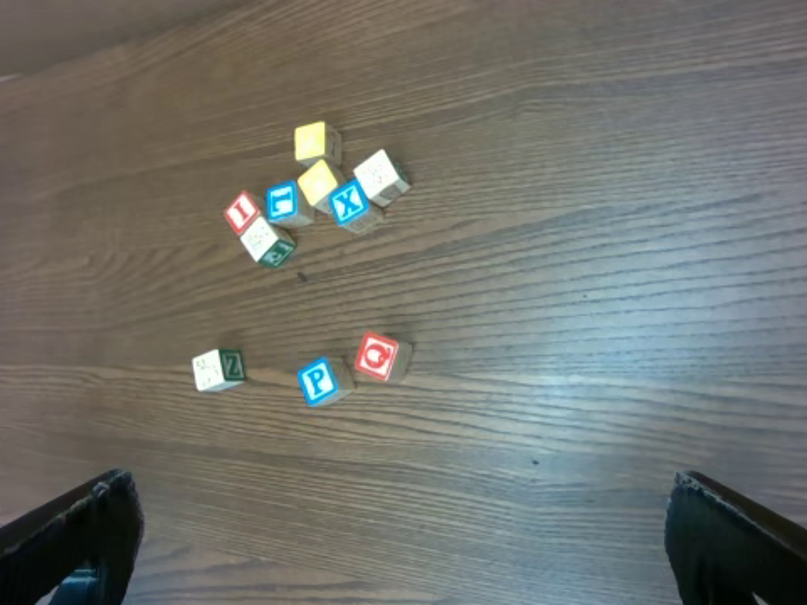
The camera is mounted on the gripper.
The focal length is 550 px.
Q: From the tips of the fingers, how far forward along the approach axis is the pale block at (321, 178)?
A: About 381 mm
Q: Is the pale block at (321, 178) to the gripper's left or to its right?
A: Left
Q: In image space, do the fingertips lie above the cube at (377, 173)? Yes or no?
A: No
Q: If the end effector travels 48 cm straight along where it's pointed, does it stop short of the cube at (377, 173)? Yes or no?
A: No
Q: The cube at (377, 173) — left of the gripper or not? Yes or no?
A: Yes
